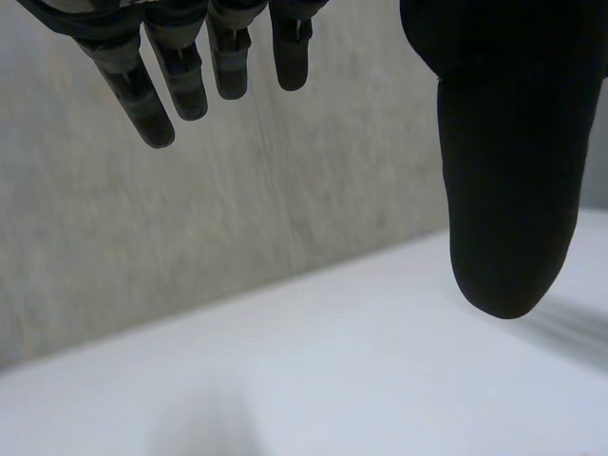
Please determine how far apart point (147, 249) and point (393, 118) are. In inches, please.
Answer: The vector from point (147, 249) to point (393, 118) has a length of 21.5 inches.
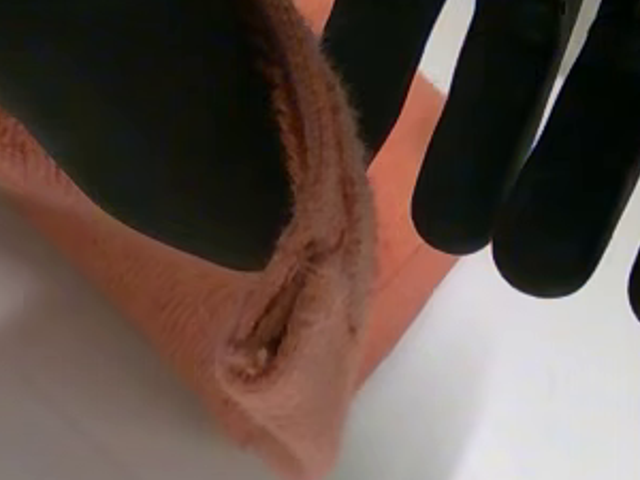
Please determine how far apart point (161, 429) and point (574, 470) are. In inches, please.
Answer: The vector from point (161, 429) to point (574, 470) has a length of 6.1 inches.
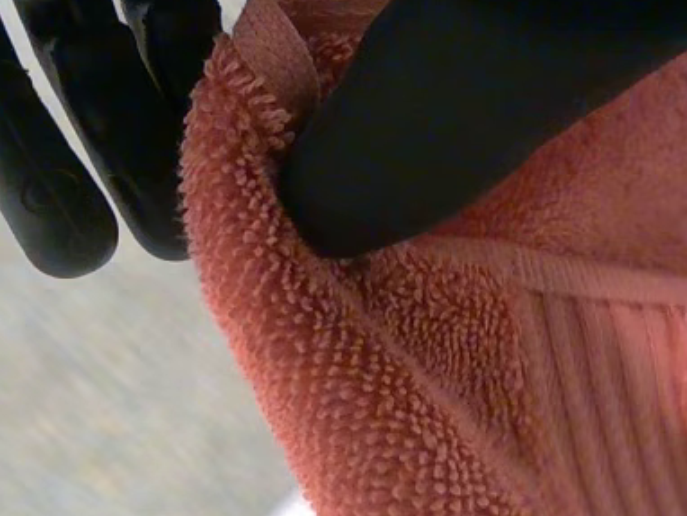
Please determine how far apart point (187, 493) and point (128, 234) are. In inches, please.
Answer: The vector from point (187, 493) to point (128, 234) has a length of 10.3 inches.
